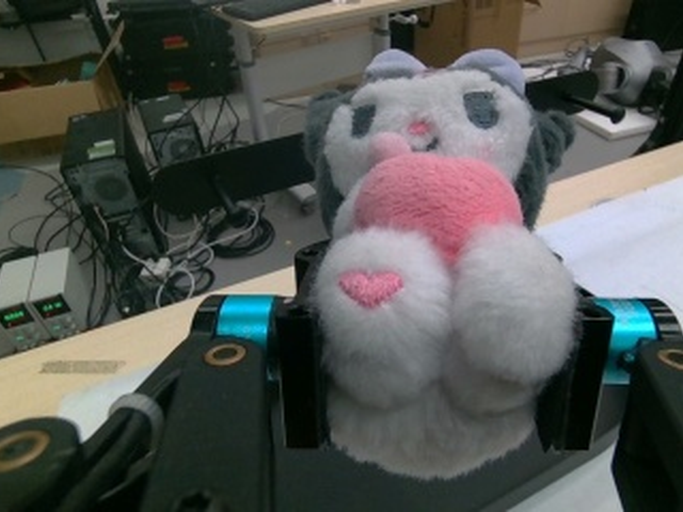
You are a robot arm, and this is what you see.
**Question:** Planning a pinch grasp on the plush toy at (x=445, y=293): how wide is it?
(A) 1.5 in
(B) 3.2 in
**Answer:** A

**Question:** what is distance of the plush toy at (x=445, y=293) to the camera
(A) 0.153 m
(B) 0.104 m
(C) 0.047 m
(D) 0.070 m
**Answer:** D

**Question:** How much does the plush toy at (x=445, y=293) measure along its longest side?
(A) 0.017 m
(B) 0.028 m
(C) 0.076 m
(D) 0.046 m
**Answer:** C

